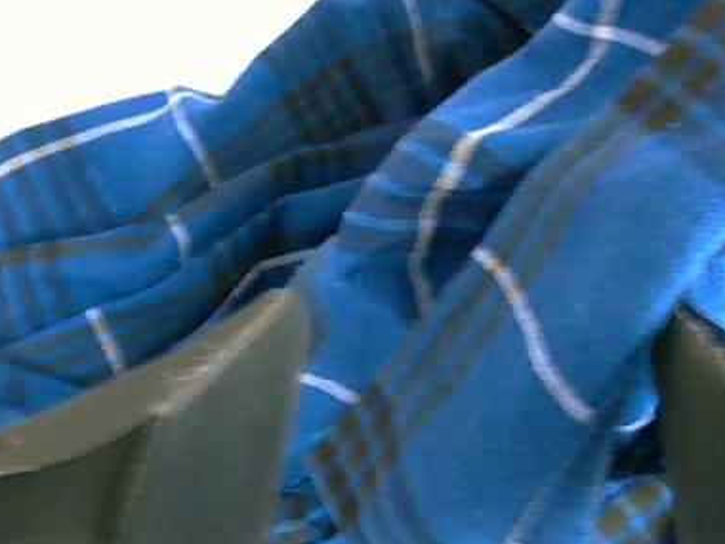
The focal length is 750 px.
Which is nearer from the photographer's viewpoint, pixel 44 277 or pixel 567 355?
pixel 567 355

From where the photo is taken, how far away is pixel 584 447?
13.2 centimetres

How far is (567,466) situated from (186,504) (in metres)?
0.068

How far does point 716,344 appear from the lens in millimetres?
106

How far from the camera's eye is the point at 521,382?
13.2 centimetres

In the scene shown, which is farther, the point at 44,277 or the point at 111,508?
the point at 44,277

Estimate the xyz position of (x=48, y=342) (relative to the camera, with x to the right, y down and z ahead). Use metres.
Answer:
(-0.110, 0.024, 0.282)

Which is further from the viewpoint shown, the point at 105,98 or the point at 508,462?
the point at 105,98

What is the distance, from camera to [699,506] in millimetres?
112

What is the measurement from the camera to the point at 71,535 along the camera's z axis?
0.074m

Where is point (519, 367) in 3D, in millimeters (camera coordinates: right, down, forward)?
(28, 17, 132)

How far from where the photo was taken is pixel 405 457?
146mm

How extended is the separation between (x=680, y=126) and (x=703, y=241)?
0.020 metres

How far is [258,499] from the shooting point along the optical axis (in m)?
0.129

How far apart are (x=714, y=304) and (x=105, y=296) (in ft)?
0.719

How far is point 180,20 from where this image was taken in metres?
0.328

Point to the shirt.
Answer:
(605, 136)

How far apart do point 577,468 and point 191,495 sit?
2.71 inches
